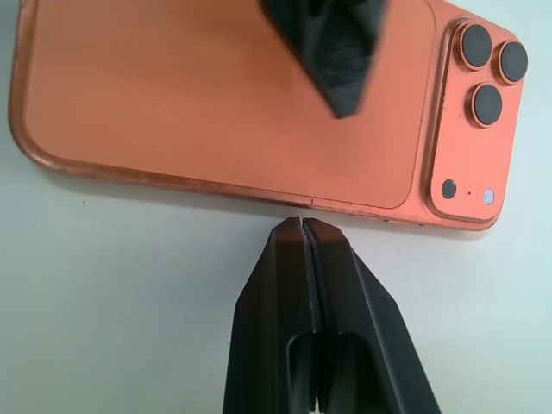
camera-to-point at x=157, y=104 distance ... 3.2 inches.
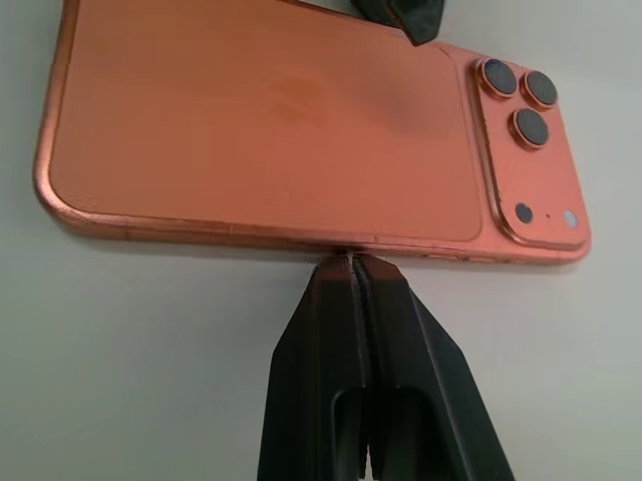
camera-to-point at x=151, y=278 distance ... 3.5 inches.
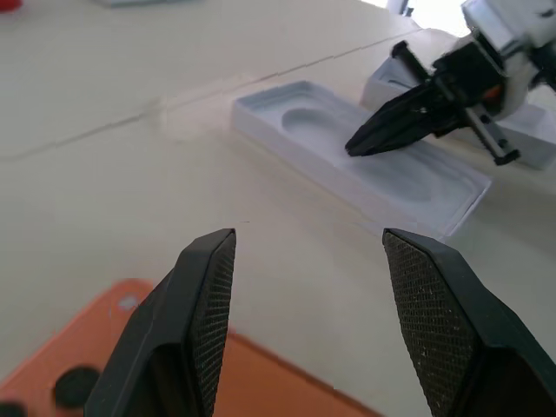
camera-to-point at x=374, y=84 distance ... 13.2 inches.
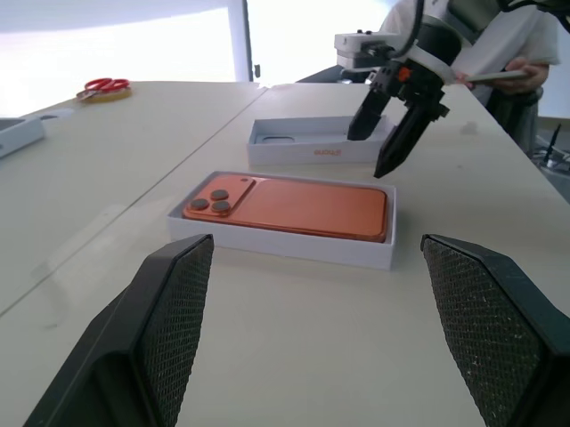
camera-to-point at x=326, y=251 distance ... 9.9 inches.
